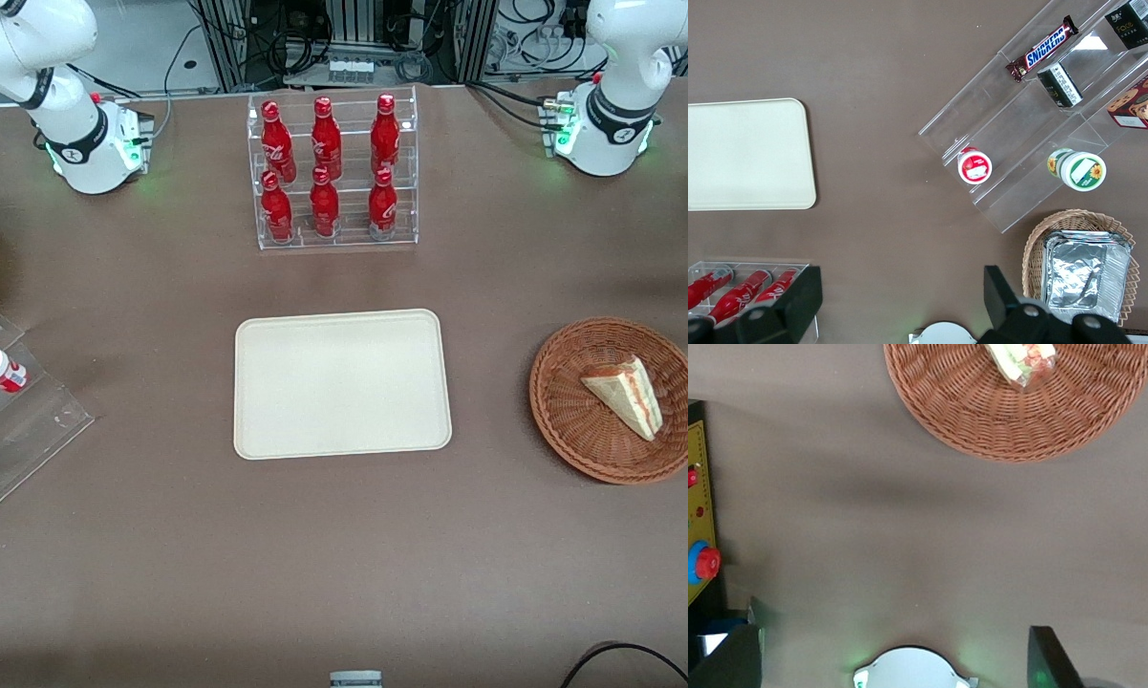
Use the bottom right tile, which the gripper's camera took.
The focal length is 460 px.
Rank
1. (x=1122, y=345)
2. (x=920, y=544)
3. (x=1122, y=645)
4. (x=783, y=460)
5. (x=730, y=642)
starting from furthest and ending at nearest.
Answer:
1. (x=1122, y=645)
2. (x=920, y=544)
3. (x=783, y=460)
4. (x=1122, y=345)
5. (x=730, y=642)

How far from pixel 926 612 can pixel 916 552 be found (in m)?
0.107

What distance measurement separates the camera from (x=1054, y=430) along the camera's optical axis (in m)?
0.530

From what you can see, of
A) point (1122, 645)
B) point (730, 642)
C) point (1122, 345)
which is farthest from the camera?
point (1122, 645)

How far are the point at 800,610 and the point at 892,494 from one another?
255 millimetres

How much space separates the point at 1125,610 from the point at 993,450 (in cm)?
34.1

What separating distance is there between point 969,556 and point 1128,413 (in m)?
0.285

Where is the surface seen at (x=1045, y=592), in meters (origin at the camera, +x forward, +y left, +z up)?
(0.673, -0.188, -0.113)

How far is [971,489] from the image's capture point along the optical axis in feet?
1.998

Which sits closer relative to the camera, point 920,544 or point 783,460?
point 783,460

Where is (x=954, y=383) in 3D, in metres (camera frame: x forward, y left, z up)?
(0.534, -0.044, 0.159)

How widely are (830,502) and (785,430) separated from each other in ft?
0.374

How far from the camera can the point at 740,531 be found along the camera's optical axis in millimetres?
673

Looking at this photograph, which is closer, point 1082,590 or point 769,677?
point 1082,590

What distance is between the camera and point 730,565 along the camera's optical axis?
70.1 cm

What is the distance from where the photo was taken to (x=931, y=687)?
0.671 meters

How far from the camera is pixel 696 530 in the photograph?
616mm

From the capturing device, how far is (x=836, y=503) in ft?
2.092

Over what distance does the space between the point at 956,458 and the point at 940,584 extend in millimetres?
200

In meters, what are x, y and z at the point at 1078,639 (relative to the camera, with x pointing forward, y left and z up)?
(0.705, -0.247, -0.190)

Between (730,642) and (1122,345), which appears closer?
(730,642)

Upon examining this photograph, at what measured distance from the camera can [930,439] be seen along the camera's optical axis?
583mm

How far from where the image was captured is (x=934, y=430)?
1.712ft
